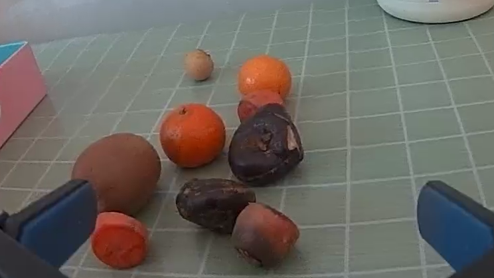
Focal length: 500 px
Can I get the width of the orange-red fruit at pixel [190, 134]? A rough figure will do. Answer: 0.04 meters.
What's the distance between the brown round fruit at pixel [121, 163] and the orange-red fruit at pixel [190, 134]? A rough figure will do. Answer: 0.05 meters.
i need the depth for the brown round fruit at pixel [121, 163]
A rough figure will do. Answer: 0.27 meters.
